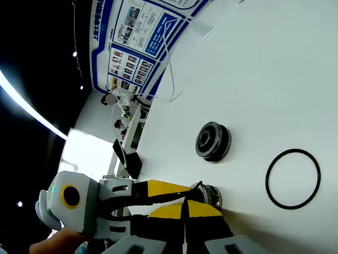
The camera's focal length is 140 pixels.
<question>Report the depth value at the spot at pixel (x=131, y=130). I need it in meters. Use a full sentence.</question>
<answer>The range from the camera to the spot at pixel (x=131, y=130) is 2.115m.</answer>
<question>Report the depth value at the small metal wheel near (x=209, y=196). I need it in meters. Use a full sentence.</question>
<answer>The range from the camera to the small metal wheel near (x=209, y=196) is 0.114m.</answer>
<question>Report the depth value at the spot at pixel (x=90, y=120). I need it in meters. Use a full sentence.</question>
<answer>The range from the camera to the spot at pixel (x=90, y=120) is 3.934m.</answer>
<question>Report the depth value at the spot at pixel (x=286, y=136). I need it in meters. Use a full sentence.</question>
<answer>The range from the camera to the spot at pixel (x=286, y=136) is 0.080m.</answer>
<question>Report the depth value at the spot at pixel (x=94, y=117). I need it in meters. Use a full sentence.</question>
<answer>The range from the camera to the spot at pixel (x=94, y=117) is 4.000m.</answer>
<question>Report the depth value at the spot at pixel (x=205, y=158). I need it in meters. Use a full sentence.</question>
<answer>The range from the camera to the spot at pixel (x=205, y=158) is 0.144m.</answer>
